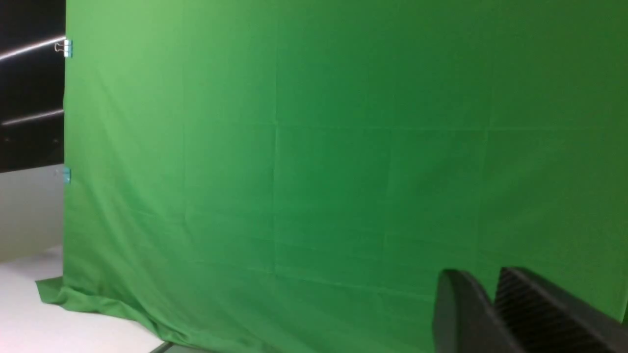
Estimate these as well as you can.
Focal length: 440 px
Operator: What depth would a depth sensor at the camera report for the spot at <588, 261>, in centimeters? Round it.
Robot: 58 centimetres
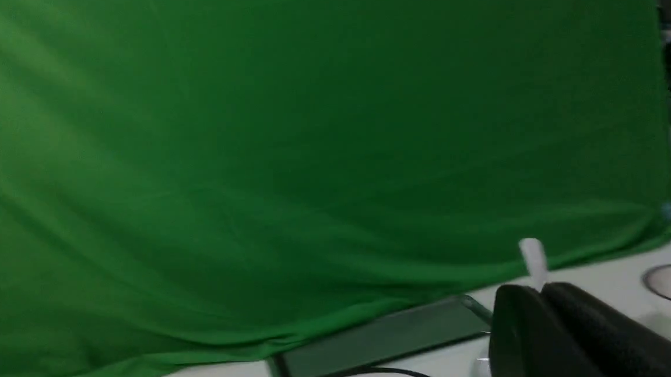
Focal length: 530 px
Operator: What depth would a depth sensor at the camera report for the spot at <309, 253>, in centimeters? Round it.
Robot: 68 centimetres
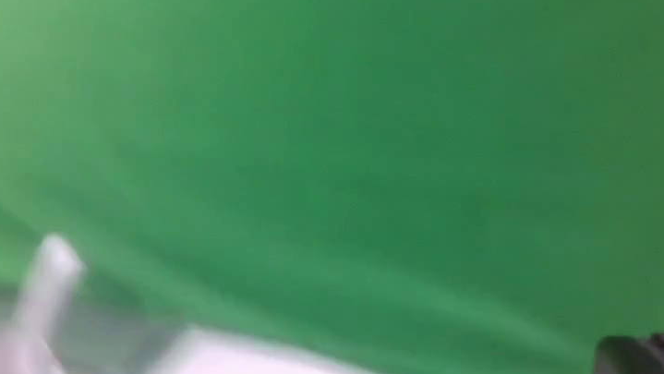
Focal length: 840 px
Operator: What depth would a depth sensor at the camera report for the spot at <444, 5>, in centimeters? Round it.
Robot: 63 centimetres
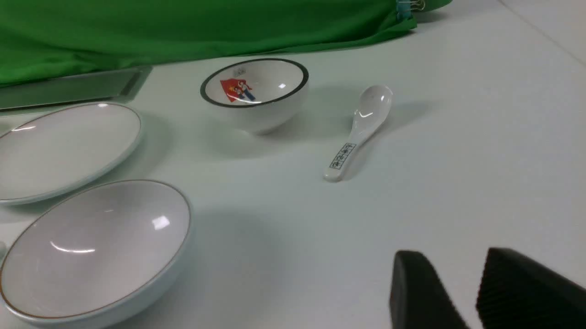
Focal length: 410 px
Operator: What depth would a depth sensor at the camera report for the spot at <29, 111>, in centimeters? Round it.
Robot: 57 centimetres
